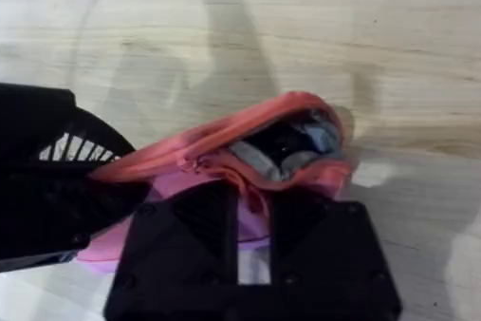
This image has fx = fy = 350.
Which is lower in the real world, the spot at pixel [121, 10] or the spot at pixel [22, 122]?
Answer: The spot at pixel [121, 10]
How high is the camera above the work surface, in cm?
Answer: 24.2 cm
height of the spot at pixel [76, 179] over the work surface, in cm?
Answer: 10.4 cm
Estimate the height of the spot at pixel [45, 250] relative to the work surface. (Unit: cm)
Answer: 13.1 cm
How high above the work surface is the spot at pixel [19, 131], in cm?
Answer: 12.9 cm
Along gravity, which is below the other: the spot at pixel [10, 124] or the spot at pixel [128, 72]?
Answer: The spot at pixel [128, 72]
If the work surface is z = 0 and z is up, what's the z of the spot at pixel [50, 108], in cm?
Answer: 11.5 cm
